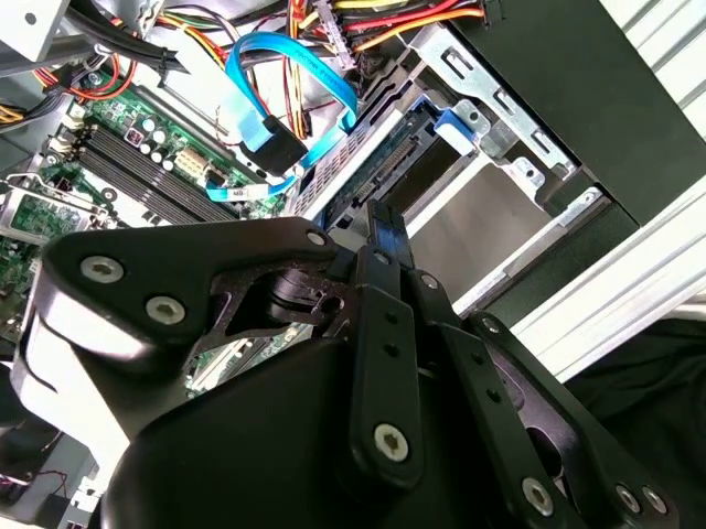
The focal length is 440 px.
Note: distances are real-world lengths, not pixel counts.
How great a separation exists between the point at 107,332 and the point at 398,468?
0.156 ft

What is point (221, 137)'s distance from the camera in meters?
0.32

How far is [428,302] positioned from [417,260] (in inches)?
7.84

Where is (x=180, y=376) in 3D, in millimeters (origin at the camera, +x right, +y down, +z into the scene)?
(-29, 20, 75)

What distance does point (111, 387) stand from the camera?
0.07 meters

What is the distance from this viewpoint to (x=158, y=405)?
0.230 ft

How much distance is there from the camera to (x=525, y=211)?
235 mm

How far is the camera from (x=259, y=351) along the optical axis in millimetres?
411

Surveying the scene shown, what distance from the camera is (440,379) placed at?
95 mm

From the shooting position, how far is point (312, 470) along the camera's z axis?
0.207 feet

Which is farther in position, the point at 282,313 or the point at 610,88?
the point at 610,88

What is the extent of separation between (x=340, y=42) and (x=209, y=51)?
0.418ft

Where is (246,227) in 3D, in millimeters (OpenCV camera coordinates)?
(-25, -8, 104)

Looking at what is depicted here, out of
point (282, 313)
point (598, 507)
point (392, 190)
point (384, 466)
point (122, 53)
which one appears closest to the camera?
point (384, 466)

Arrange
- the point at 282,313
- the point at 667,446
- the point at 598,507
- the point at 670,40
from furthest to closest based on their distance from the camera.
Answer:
the point at 667,446
the point at 670,40
the point at 282,313
the point at 598,507

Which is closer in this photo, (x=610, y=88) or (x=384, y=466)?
(x=384, y=466)

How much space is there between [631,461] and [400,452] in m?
0.06

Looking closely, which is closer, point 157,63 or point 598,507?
point 598,507

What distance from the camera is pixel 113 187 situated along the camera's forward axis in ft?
1.08

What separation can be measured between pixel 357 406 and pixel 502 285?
0.481 ft

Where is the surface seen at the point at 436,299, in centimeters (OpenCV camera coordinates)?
(2.4, 1.0, 12.3)

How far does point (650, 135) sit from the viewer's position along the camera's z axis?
160mm

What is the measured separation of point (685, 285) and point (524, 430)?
1.423 feet
